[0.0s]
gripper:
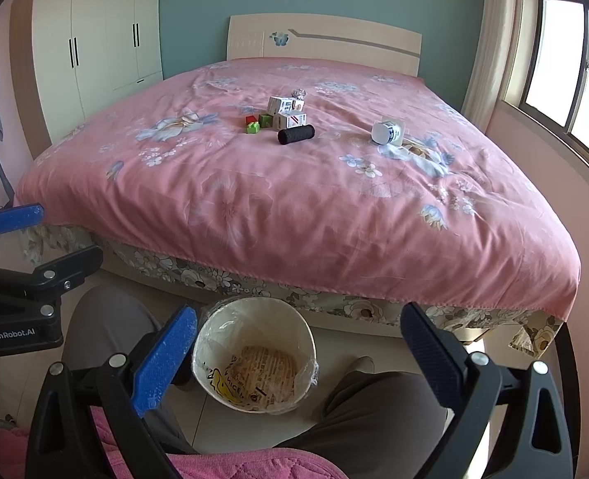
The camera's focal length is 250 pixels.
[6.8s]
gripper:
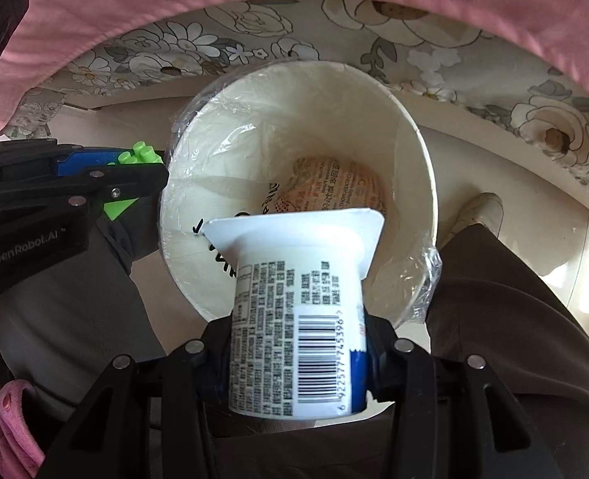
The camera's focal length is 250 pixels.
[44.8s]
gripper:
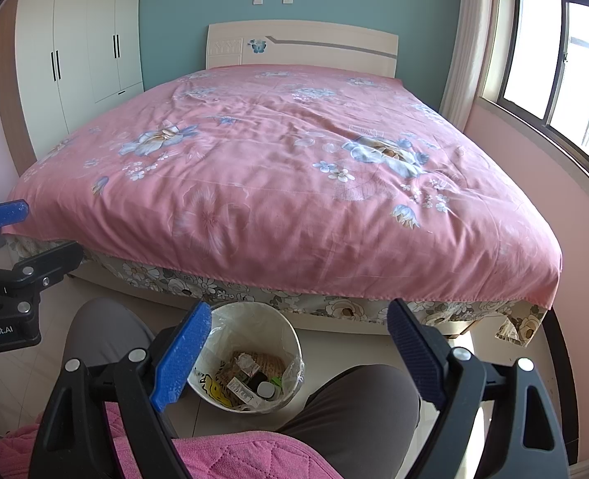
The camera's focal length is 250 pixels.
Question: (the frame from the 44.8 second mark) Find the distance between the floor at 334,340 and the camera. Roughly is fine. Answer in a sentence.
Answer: The scene depth at the floor at 334,340 is 76 cm.

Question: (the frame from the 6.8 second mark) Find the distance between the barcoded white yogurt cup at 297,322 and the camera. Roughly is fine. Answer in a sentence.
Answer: From where the picture was taken, the barcoded white yogurt cup at 297,322 is about 7 cm away.

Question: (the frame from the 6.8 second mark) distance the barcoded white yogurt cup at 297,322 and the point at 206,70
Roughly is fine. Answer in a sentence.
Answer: The barcoded white yogurt cup at 297,322 and the point at 206,70 are 26 cm apart.

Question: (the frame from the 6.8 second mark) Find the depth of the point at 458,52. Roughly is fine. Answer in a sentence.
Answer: From where the picture was taken, the point at 458,52 is about 8 cm away.

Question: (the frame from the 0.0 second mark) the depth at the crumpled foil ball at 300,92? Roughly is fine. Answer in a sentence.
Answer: The camera sees the crumpled foil ball at 300,92 at a depth of 74 cm.

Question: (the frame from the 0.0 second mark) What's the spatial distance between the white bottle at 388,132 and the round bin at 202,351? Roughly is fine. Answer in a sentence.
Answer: The actual distance between the white bottle at 388,132 and the round bin at 202,351 is close to 59 cm.

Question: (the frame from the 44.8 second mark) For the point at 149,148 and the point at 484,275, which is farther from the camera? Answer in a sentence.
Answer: Depth comparison of the point at 149,148 and the point at 484,275: the farther is the point at 149,148.

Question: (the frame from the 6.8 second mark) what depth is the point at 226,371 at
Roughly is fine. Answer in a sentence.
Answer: From where the picture was taken, the point at 226,371 is about 7 cm away.

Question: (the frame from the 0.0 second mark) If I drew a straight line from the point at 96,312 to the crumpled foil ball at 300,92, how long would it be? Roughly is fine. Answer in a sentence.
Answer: Going straight from the point at 96,312 to the crumpled foil ball at 300,92 covers 82 cm.

